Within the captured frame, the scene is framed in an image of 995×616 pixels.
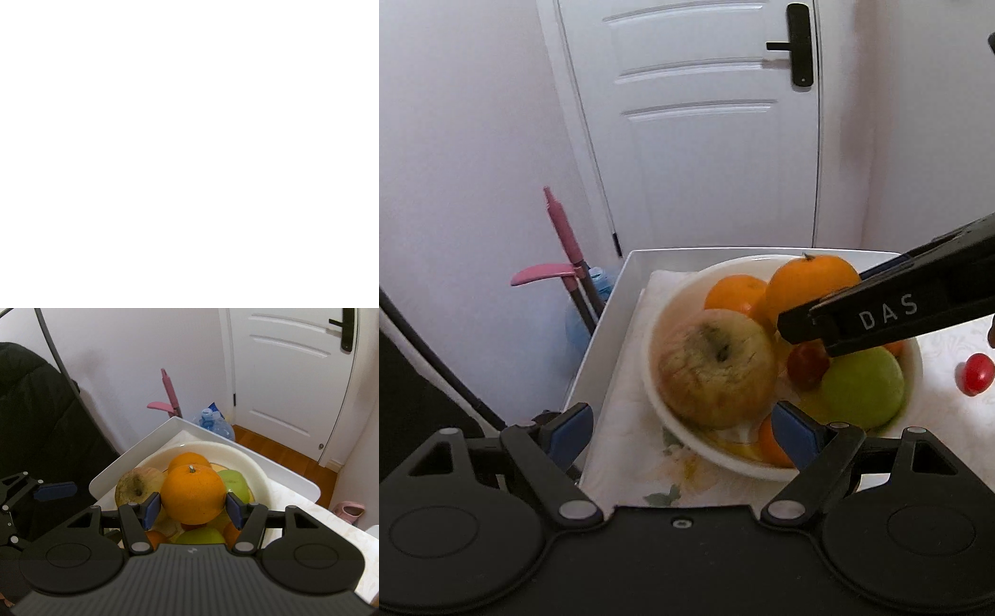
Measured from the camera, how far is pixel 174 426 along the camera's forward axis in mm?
317

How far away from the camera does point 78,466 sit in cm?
48.4

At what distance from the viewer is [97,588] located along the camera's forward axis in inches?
1.32

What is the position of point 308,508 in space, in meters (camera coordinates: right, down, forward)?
(0.158, 0.075, 0.193)

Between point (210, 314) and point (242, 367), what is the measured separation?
1.362ft

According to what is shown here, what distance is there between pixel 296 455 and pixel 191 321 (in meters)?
1.138

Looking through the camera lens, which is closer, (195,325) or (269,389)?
(195,325)

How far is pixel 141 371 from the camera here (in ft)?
2.320

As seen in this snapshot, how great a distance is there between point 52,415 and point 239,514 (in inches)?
20.43

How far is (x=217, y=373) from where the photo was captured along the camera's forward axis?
110.8 centimetres

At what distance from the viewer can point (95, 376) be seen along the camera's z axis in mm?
560

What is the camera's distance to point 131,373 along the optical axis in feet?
2.211

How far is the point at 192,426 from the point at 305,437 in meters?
1.091

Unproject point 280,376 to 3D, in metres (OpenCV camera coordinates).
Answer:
(0.540, -0.468, 0.908)

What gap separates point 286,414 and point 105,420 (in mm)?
1081

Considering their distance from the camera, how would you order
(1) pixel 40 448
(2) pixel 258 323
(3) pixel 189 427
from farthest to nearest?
1. (2) pixel 258 323
2. (1) pixel 40 448
3. (3) pixel 189 427

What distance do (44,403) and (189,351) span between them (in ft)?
2.489

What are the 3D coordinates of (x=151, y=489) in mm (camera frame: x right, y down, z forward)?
(-43, 38, 183)

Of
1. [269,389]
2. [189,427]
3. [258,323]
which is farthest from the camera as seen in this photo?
[269,389]

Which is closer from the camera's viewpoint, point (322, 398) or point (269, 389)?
point (322, 398)

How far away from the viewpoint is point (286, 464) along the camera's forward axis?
1131mm

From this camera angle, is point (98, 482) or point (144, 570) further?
point (98, 482)

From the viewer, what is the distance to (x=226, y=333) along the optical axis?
927 mm
